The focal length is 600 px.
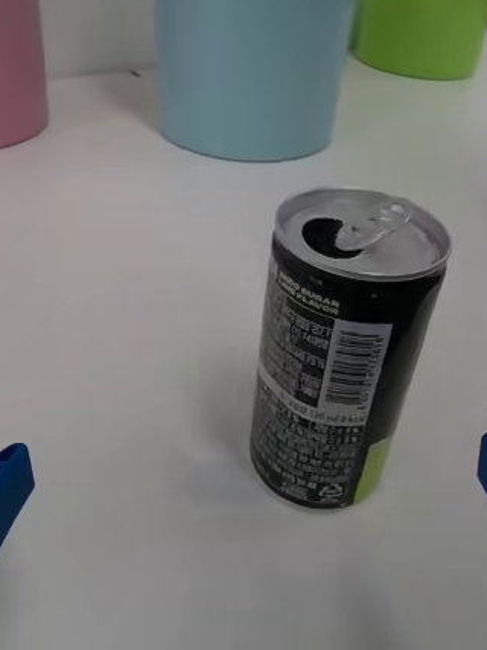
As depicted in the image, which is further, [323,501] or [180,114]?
[180,114]

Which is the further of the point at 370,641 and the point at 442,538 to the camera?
the point at 442,538

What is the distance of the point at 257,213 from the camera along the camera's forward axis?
39.5cm

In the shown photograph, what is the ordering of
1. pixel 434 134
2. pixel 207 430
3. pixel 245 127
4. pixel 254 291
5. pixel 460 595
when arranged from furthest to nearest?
pixel 434 134 → pixel 245 127 → pixel 254 291 → pixel 207 430 → pixel 460 595

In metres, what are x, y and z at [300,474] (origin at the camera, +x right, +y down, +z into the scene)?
(0.020, 0.051, 0.208)

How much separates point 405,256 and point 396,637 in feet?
0.379

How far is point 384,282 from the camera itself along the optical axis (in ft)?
0.517

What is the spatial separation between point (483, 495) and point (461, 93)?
1.812ft

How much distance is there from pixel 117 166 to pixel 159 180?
0.038m

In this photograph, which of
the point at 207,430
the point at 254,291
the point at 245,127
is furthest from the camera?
the point at 245,127

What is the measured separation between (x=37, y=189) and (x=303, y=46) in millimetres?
211

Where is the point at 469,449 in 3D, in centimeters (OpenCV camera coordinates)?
(9.2, 5.0, 24.3)

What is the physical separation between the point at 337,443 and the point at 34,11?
0.407m

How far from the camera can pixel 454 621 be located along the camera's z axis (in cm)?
19.0

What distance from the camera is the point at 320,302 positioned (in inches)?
6.49

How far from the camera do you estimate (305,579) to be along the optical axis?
19.8 centimetres

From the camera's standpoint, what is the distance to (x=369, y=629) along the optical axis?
0.187 metres

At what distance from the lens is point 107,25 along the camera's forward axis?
0.590 meters

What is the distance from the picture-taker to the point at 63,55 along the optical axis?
1.925 feet

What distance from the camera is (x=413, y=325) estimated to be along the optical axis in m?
0.171

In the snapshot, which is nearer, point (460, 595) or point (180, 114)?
point (460, 595)

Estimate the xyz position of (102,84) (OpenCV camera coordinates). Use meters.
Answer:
(-0.140, -0.240, 0.585)

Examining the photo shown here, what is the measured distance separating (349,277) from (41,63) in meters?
0.409
